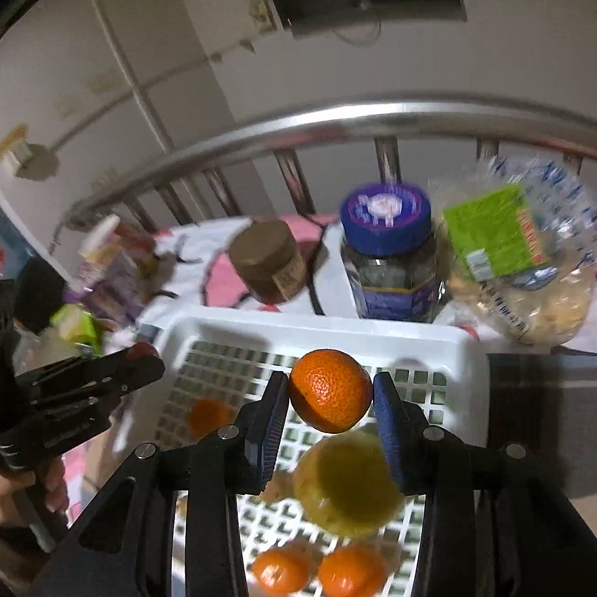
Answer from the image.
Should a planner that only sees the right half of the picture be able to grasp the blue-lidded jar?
yes

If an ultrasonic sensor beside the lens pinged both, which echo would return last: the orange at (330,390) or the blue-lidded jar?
the blue-lidded jar

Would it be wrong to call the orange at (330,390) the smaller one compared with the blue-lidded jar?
no

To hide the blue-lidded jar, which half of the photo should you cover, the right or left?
right

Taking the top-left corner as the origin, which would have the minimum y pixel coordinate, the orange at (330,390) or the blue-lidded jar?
the blue-lidded jar

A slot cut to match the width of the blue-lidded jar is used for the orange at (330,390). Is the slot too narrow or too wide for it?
too wide

